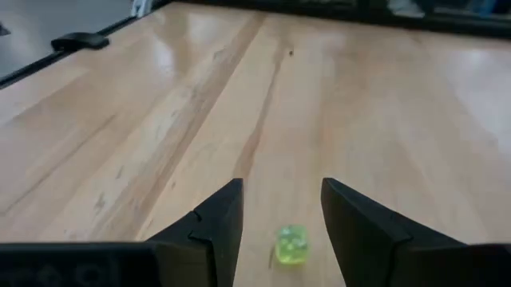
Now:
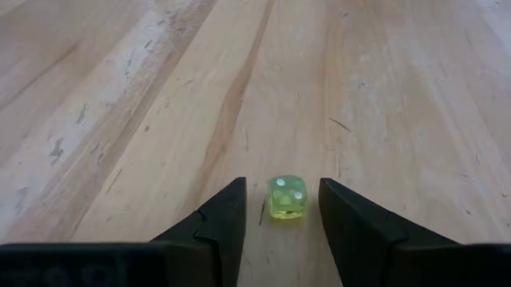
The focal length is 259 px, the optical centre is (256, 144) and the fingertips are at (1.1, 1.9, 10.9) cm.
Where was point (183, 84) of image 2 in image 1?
[203, 146]
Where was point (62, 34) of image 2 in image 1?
[104, 106]
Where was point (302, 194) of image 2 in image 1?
[305, 241]
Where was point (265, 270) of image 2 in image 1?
out of view
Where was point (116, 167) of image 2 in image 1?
[149, 218]
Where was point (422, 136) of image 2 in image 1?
[403, 193]
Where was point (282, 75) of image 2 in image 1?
[286, 140]
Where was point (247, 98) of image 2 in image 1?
[257, 159]
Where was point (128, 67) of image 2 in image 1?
[157, 132]
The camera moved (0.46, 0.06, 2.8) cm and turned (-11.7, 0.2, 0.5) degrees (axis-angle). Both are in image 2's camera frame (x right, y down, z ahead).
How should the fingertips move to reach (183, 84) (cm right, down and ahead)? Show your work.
In image 1: (203, 146)
Lens distortion: small
Corrected for the turn = (203, 146) rotated by (11.7, -0.2, -0.5) degrees = (201, 93)
Shift in x = 201 - 183 = 18 px
Pixels from centre = 201 - 256 = -55 px
Depth = (focal length * move right - pixels from centre * move ahead) / shift = (259 * 0.46 - (-55) * 2.8) / 18 = (119.14 - (-154)) / 18 = 273.14 / 18 = 15.2 cm
Right of the camera = (x - centre x) * depth / focal length = (183 - 256) * 15.2 / 259 = -4.3 cm
Down from the camera = (y - centre y) * depth / focal length = (84 - 144) * 15.2 / 259 = -3.5 cm
From the fingertips = (right, down, depth) - fingertips = (-4.3, -3.5, 15.2) - (1.1, 1.9, 10.9) = (-5.4, -5.4, 4.3) cm
Between the fingers? no
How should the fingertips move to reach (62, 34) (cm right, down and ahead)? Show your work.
In image 1: (104, 106)
Lens distortion: small
Corrected for the turn = (104, 106) rotated by (11.7, -0.2, -0.5) degrees = (94, 51)
Shift in x = 94 - 62 = 32 px
Pixels from centre = 94 - 256 = -162 px
Depth = (focal length * move right - pixels from centre * move ahead) / shift = (259 * 0.46 - (-162) * 2.8) / 32 = (119.14 - (-453.6)) / 32 = 572.74 / 32 = 17.9 cm
Right of the camera: about -13.6 cm
Down from the camera: about -7.7 cm
From the fingertips = (right, down, depth) - fingertips = (-13.6, -7.7, 17.9) - (1.1, 1.9, 10.9) = (-14.7, -9.6, 7.0) cm
Between the fingers? no
